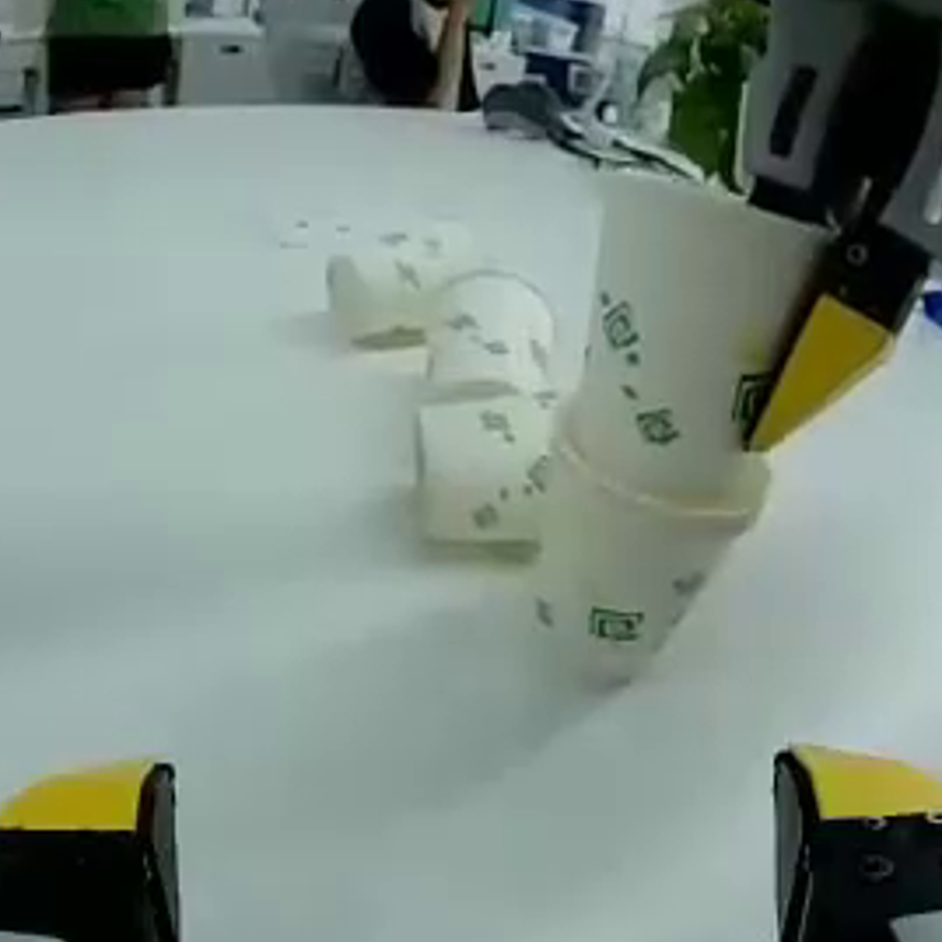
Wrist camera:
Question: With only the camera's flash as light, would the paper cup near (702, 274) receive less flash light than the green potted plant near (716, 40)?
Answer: no

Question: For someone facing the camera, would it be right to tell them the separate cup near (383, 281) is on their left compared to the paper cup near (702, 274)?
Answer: no

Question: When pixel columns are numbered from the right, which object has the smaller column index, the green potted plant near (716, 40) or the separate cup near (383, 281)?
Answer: the green potted plant

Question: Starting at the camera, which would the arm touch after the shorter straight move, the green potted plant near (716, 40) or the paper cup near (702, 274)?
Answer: the paper cup

